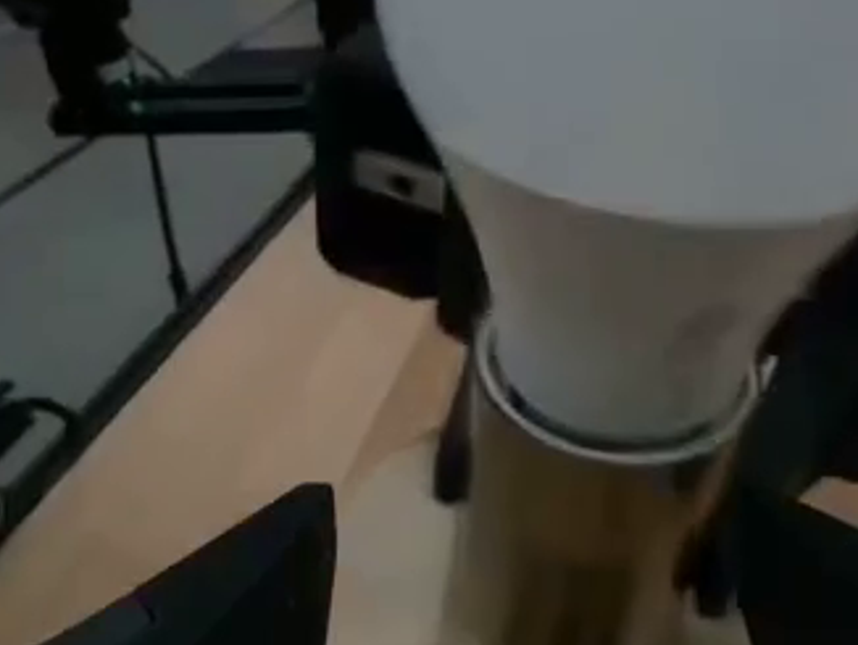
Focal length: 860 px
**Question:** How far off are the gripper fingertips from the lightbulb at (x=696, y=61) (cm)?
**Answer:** 6.3 cm

